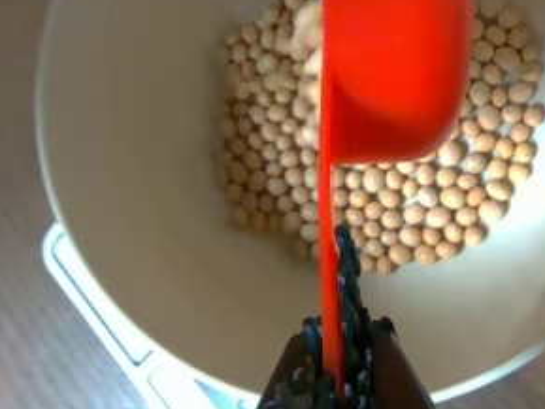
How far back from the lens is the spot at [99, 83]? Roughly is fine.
191 mm.
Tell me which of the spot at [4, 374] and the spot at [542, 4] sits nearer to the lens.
The spot at [542, 4].
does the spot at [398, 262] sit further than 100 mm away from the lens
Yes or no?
Yes.
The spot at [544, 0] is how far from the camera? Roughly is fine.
178 mm.
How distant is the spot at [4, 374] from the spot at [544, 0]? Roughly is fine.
283 mm.
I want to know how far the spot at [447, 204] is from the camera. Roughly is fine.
191 mm.
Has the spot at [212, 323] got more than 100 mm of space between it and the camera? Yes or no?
Yes.
